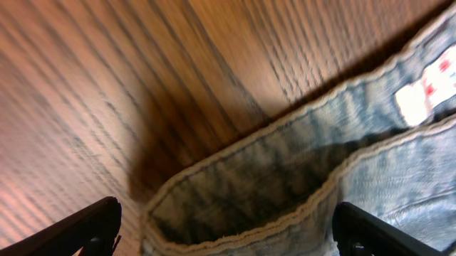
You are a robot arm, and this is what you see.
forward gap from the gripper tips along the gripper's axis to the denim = 1 cm.
